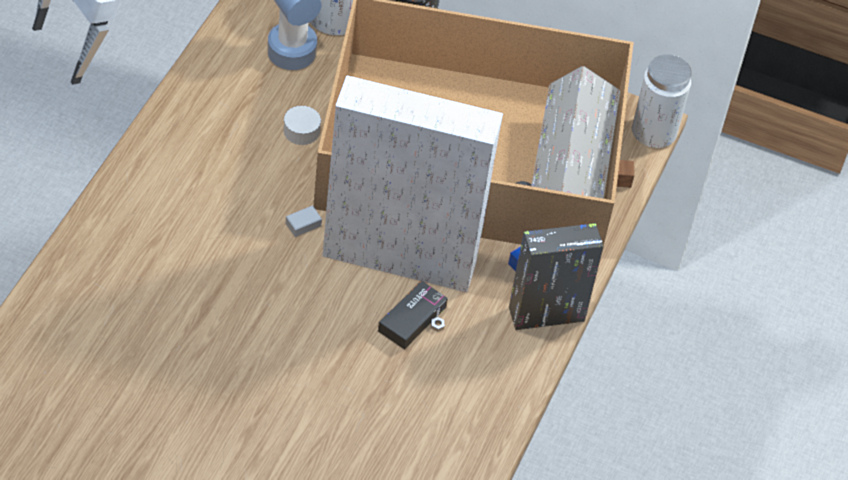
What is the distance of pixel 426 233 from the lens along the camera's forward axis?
2.893 meters

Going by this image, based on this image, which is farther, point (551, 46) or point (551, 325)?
point (551, 46)

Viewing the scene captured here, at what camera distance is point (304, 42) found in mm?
3174

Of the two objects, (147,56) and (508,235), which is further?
(147,56)

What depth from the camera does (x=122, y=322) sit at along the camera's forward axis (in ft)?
9.472

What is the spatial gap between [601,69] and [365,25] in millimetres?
344

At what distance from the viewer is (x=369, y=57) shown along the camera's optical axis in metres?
3.214

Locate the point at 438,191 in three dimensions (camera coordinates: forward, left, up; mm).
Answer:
(2822, -19, 62)

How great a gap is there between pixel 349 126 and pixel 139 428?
0.464 meters

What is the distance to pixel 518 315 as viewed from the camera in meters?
2.910

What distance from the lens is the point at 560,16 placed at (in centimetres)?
368.3

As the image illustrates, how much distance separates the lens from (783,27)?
4181 millimetres

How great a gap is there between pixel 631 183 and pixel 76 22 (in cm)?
155.6

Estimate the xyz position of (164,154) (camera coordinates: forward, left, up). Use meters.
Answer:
(3.070, 0.360, 0.119)

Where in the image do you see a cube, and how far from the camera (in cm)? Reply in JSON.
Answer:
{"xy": [625, 174], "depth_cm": 308.7}

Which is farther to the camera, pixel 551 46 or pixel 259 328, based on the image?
pixel 551 46

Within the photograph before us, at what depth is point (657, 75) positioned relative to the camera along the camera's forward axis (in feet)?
10.046

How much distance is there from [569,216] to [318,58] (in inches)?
19.03
